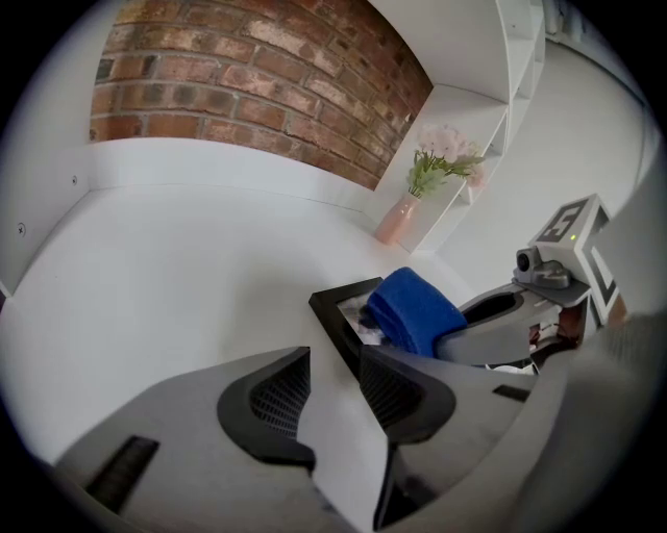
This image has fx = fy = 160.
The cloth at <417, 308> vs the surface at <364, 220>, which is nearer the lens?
The cloth at <417, 308>
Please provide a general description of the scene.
A gripper with two grey jaws and black textured pads reaches over a white surface, where a folded blue cloth rests on a black-edged frame. A pink vase of flowers stands near white shelving in the background. Another robotic gripper with a camera and a marker-covered housing is visible on the right.
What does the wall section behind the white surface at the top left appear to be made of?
It appears to be made of reddish-brown bricks.
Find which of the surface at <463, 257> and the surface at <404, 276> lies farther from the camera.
The surface at <463, 257>
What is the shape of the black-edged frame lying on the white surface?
It appears rectangular.
